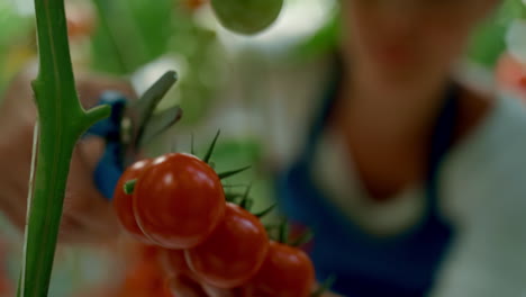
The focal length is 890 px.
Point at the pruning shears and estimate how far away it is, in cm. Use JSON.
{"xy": [130, 129], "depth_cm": 37.8}
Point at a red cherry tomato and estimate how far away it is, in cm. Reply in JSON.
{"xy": [179, 201], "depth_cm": 31.1}
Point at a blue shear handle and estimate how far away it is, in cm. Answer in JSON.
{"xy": [112, 144], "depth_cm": 39.1}
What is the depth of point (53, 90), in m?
0.31
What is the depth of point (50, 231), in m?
0.32
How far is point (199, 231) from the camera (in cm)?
31.3
